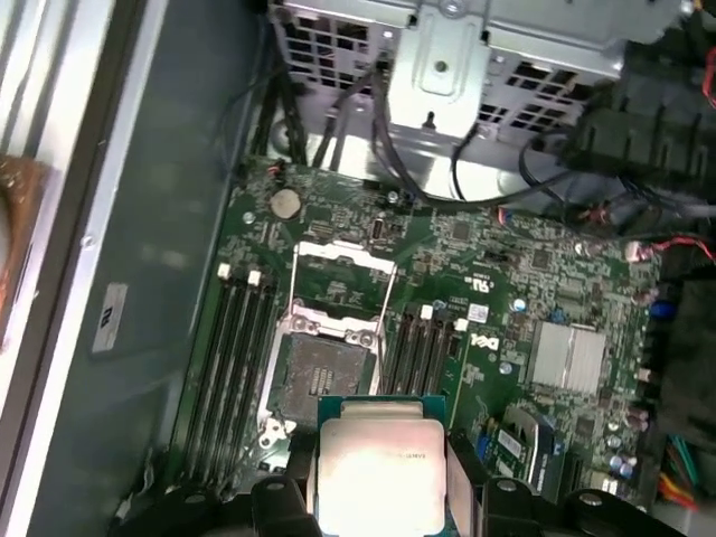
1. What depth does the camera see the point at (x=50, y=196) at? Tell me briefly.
In this image, the depth of the point at (x=50, y=196) is roughly 32.8 cm.
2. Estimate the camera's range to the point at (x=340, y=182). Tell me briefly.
The point at (x=340, y=182) is at a depth of 31.1 cm.
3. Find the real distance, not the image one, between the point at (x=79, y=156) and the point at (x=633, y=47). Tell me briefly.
The point at (x=79, y=156) and the point at (x=633, y=47) sit about 27.2 cm from each other.
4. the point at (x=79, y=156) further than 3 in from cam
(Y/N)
Y
